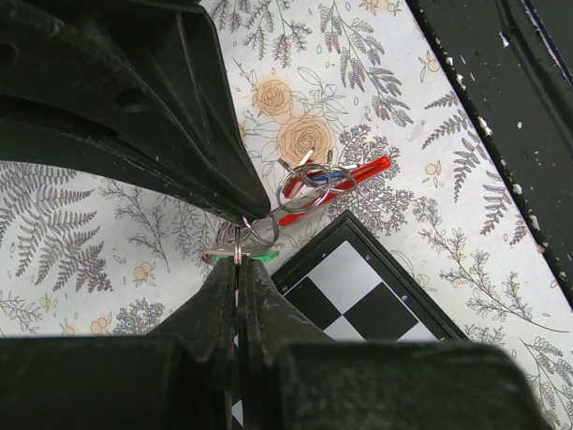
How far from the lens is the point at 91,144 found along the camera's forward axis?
10.4 centimetres

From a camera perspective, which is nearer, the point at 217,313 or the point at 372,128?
the point at 217,313

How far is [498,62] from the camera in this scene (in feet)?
0.95

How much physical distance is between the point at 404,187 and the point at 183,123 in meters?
0.20

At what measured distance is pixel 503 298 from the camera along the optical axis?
0.29 meters

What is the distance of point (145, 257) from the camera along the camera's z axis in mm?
312

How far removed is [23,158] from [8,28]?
0.05m

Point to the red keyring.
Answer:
[338, 187]

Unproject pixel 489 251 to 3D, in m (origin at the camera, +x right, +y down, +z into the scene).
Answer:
(0.139, 0.025, 0.291)

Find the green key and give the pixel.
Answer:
(259,256)

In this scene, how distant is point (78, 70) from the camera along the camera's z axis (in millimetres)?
82

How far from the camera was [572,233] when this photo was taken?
0.937 feet

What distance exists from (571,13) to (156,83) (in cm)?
29.5

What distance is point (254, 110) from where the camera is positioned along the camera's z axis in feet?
1.00

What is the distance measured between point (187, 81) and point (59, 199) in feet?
0.81

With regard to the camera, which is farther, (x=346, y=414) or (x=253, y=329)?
(x=253, y=329)

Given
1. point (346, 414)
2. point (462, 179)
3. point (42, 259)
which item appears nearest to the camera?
point (346, 414)

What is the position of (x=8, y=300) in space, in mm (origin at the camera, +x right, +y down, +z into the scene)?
(-239, 73, 322)

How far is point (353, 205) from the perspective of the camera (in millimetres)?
299
